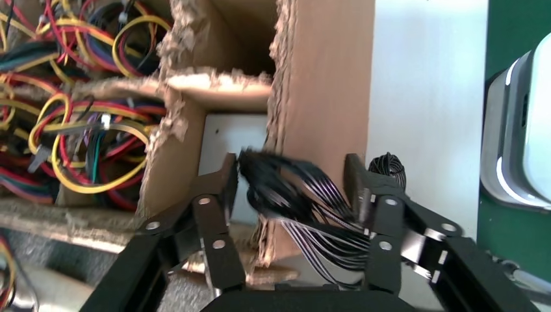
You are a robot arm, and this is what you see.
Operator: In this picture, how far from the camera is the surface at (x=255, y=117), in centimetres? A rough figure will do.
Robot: 24 centimetres
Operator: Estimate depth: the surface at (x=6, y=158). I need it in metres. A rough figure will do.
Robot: 0.22 metres
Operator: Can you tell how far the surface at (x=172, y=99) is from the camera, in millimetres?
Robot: 204 millimetres
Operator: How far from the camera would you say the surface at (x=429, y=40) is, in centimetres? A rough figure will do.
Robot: 39 centimetres
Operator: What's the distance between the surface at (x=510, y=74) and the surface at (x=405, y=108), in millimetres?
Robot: 575 millimetres
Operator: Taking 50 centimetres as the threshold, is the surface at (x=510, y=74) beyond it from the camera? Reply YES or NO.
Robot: YES
